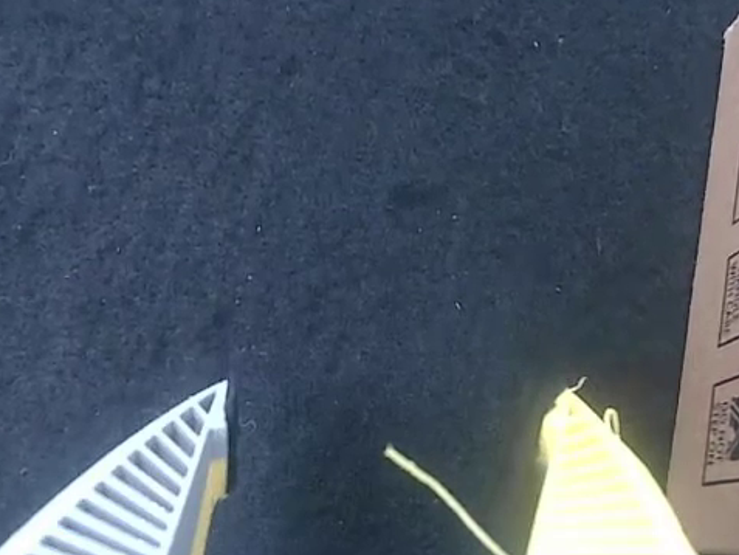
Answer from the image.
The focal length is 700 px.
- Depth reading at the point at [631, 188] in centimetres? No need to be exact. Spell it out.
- Twenty centimetres.
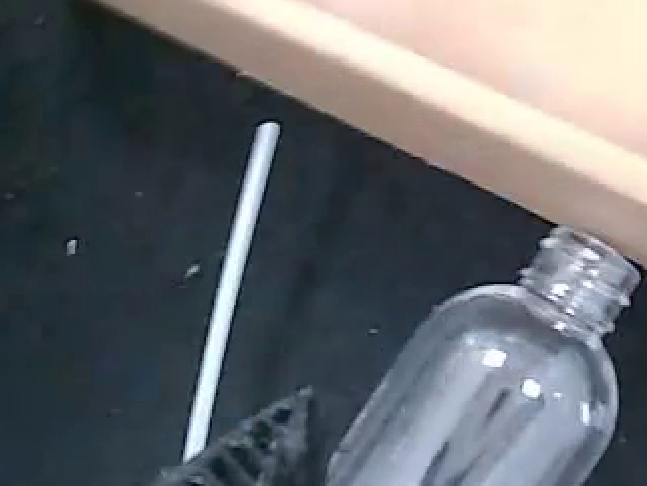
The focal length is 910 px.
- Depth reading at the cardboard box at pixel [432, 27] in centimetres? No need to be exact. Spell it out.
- Twenty centimetres.
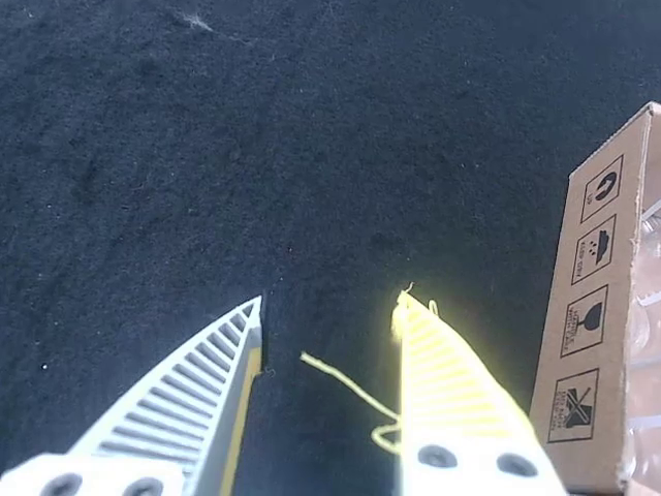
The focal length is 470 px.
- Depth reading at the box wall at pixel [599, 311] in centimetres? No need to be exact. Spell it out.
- Seventeen centimetres.
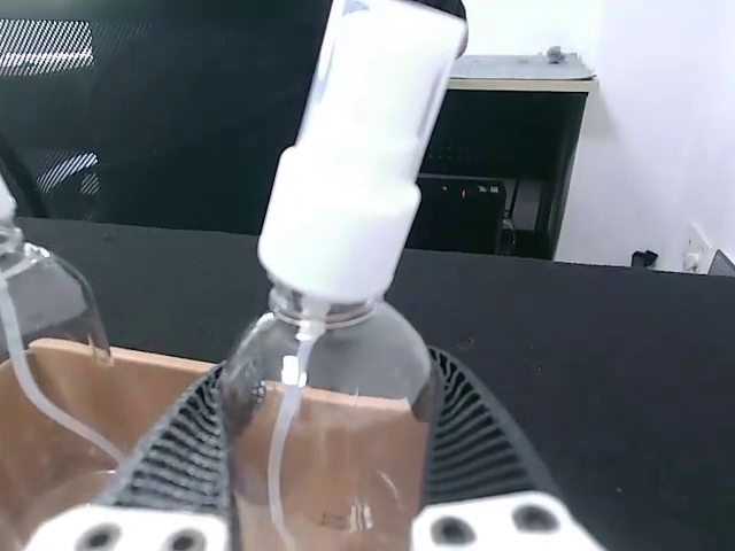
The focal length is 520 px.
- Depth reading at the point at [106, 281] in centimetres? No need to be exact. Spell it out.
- Twenty-eight centimetres.
